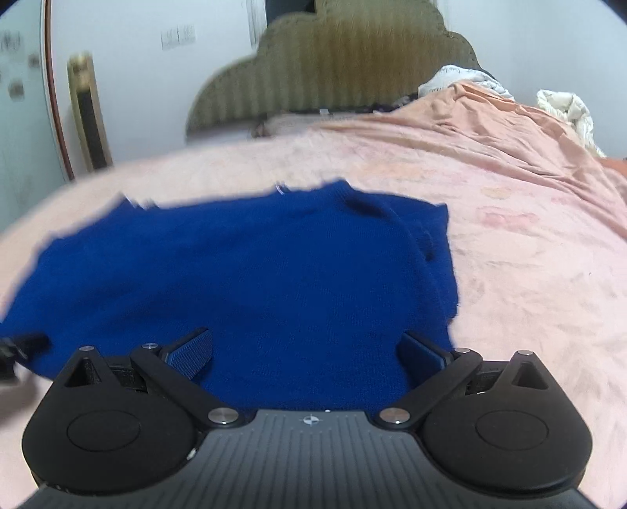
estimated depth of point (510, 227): 24cm
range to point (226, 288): 19cm
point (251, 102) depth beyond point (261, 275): 107cm
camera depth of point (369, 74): 133cm
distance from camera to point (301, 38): 114cm
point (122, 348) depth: 16cm
